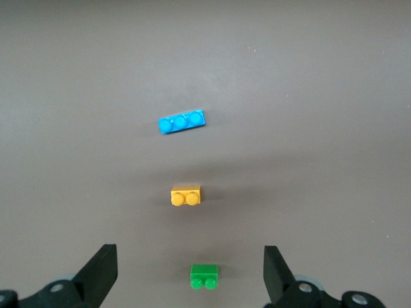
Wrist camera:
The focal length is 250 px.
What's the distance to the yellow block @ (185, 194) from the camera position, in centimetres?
54
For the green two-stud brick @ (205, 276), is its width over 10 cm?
No.
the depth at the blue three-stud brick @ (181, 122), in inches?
20
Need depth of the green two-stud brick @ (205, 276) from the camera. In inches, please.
23
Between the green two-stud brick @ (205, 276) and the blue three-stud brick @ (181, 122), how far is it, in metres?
0.36
